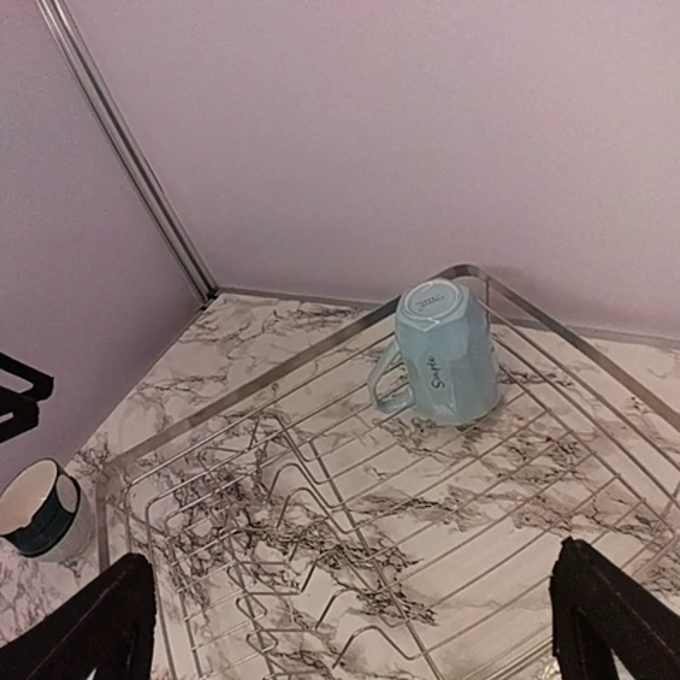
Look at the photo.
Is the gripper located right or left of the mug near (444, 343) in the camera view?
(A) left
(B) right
A
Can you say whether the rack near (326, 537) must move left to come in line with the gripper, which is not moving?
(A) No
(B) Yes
A
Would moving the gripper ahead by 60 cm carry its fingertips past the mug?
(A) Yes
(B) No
A
